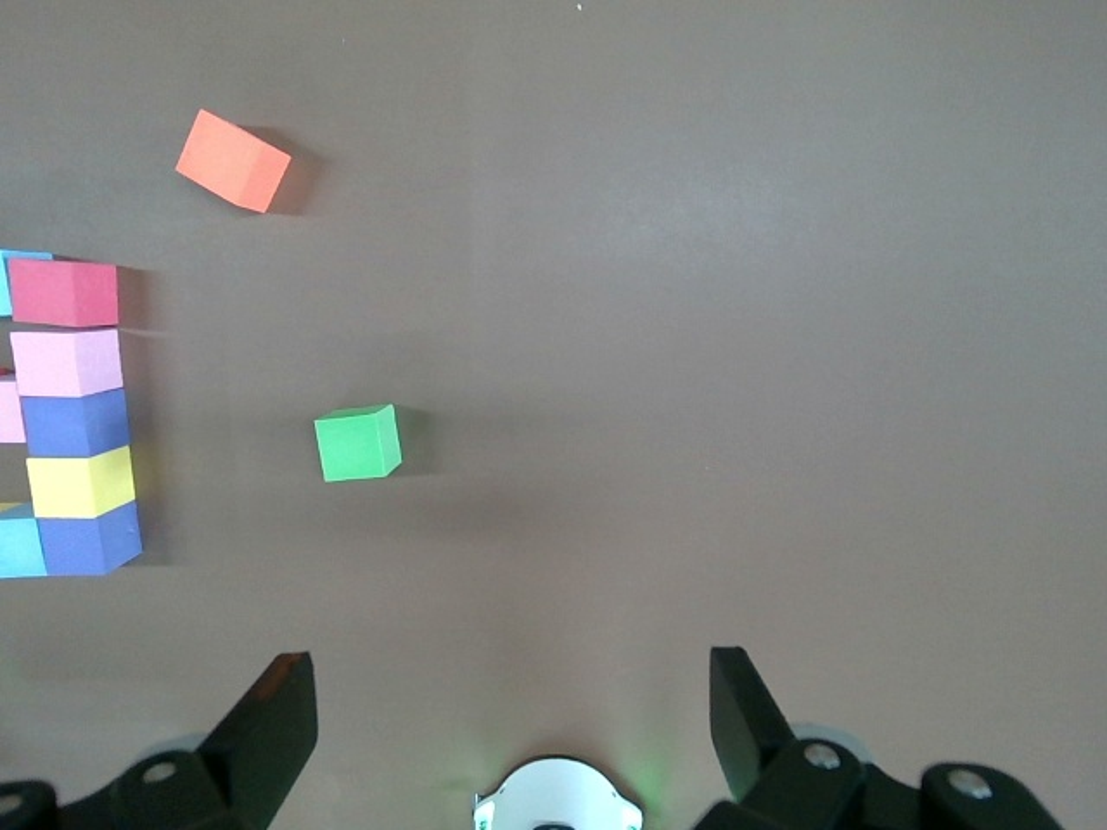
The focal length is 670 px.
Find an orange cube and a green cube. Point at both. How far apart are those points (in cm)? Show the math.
Orange cube: pixel (225, 159), depth ≈ 58.3 cm
Green cube: pixel (358, 440), depth ≈ 62.5 cm
Gap across the image ≈ 26.9 cm
Depth gap = 62.5 - 58.3 = 4.2 cm
Distance = √(gap across the image² + depth gap²) = √(26.9² + 4.2²) = 27.2 cm
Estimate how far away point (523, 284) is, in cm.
65.2
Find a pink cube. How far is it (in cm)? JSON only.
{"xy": [12, 433], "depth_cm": 65.6}
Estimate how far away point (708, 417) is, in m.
0.669
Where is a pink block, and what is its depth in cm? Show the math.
Pixel: (59, 363)
Edges: (65, 332), (68, 396)
Size in pixels = √((68 - 65)² + (396 - 332)²) = 64 px
True size ≈ 6.0 cm
Depth = focal length × true size / size in pixels = 670 × 6.0 / 64 = 62.8 cm
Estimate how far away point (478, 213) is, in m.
0.641
